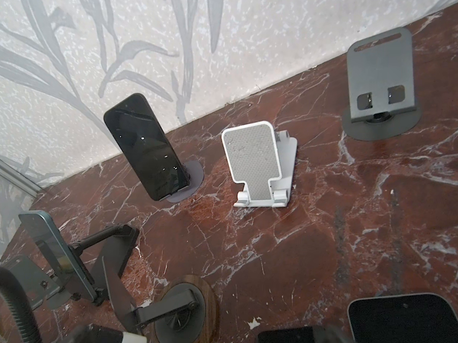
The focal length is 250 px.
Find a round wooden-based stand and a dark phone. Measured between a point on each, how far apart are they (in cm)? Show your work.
Round wooden-based stand: pixel (182, 333), depth ≈ 28.1 cm
Dark phone: pixel (133, 125), depth ≈ 36.0 cm
Offset in the image plane ≈ 25.3 cm
Depth offset = 36.0 − 28.1 = 7.9 cm
Straight-line distance = √(offset in the image plane² + depth offset²) = √(25.3² + 7.9²) = 26.5 cm
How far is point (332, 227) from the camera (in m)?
0.273
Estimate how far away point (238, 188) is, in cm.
37.4
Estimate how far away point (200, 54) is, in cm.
48.8
